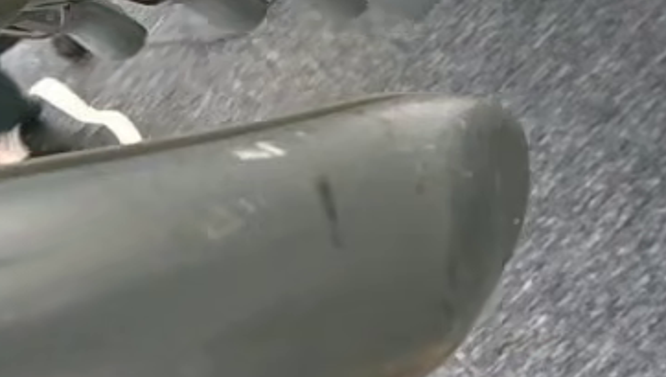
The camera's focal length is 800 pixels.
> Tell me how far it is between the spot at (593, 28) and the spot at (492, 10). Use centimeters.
11.1 cm
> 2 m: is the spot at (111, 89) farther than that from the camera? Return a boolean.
false
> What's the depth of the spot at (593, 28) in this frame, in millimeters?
797 mm
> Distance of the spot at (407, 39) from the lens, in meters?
0.901 m
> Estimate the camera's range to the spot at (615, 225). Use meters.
0.698 m
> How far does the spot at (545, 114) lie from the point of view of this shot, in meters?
0.777 m
